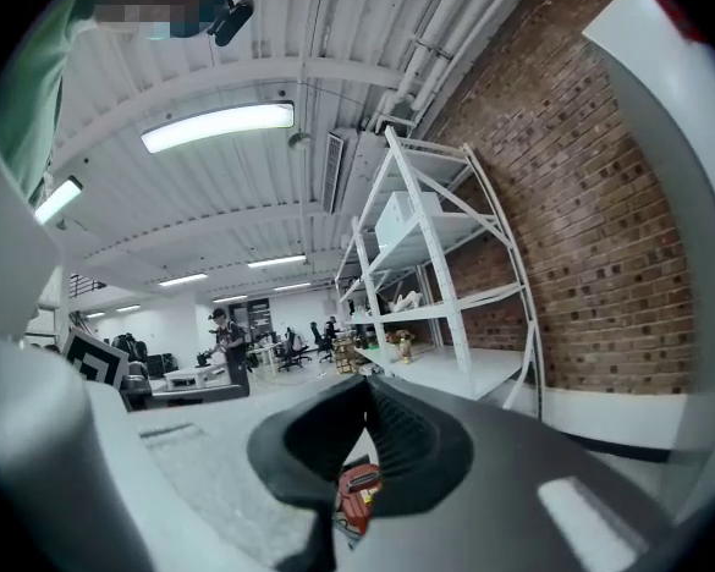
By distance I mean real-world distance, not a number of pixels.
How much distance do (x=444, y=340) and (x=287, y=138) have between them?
8.439ft

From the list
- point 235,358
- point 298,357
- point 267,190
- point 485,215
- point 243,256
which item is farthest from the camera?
point 298,357

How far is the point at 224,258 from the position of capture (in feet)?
12.196

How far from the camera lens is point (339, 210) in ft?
8.606

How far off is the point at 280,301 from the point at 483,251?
5325 mm

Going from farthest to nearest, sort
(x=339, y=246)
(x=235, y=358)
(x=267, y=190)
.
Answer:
(x=339, y=246), (x=235, y=358), (x=267, y=190)

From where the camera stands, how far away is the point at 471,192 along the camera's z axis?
1112mm

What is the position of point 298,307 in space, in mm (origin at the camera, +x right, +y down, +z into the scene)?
(-1780, 648, 5438)

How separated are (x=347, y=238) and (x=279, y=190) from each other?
117.7 cm

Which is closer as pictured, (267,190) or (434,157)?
(434,157)

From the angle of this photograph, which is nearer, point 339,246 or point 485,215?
point 485,215

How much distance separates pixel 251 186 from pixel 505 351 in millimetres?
3096

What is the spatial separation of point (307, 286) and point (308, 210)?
133.98 inches

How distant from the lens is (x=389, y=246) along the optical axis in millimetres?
1097

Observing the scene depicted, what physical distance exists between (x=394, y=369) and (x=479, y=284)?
36.35 inches

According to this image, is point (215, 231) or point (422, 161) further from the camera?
point (215, 231)

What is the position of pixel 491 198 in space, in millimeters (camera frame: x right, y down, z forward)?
(810, -532, 896)

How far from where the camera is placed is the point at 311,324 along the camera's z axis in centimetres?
518.1

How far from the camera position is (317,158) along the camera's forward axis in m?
1.903

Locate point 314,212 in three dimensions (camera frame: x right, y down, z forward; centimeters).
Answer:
(-65.4, -112.1, 265.2)

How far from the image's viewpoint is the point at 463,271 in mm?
1330

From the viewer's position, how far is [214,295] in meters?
5.009

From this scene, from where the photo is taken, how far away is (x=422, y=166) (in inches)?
38.69
